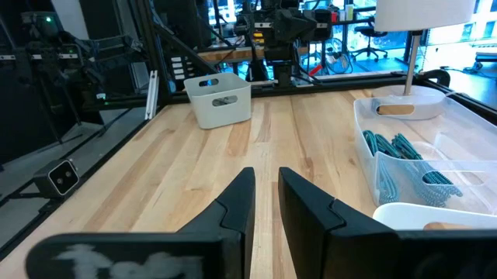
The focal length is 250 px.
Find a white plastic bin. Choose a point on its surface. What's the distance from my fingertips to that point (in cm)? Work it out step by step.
Where the fingertips would meet: pixel (272, 182), depth ≈ 10.9 cm
White plastic bin: pixel (221, 105), depth ≈ 56.8 cm
Forward = object depth - fingertip depth = 56.8 - 10.9 = 45.9 cm
Right of the fingertips ≈ -6.8 cm
Down from the fingertips ≈ -9.5 cm
Straight-line distance = sqrt(forward^2 + right^2 + down^2) = sqrt(45.9^2 + (-6.8)^2 + (-9.5)^2) = 47.4 cm
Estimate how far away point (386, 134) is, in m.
0.466
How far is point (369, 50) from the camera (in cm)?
433.7
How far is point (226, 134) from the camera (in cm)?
54.4
